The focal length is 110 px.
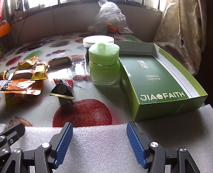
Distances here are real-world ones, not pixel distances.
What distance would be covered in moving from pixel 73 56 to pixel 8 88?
198 millimetres

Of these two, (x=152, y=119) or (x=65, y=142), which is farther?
(x=152, y=119)

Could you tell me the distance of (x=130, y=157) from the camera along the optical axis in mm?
93

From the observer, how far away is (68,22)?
0.564 m

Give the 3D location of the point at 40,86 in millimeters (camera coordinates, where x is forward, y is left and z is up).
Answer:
(176, 127, 3)

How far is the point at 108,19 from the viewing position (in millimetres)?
472

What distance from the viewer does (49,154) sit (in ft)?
0.194

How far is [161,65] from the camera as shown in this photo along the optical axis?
257 millimetres

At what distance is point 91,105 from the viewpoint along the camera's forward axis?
0.156 meters

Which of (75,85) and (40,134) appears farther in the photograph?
(75,85)

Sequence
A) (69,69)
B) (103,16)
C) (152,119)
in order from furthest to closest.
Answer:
(103,16) → (69,69) → (152,119)

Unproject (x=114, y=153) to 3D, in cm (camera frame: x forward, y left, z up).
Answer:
(9.7, -1.0, -7.1)

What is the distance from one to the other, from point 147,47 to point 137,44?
0.036 metres

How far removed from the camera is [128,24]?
630 millimetres

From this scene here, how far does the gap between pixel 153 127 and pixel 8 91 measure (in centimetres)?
25.0

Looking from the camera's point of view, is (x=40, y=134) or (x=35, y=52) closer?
(x=40, y=134)

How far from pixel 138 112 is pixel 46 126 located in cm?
12.4

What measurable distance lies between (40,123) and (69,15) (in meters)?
0.676

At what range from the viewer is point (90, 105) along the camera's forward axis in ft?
0.511

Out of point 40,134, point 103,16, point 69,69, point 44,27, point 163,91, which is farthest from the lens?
point 44,27

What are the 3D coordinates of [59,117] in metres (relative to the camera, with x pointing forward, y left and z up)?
(0.135, 0.066, -0.044)

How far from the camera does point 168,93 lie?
6.87 inches

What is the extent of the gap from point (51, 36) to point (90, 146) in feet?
2.375
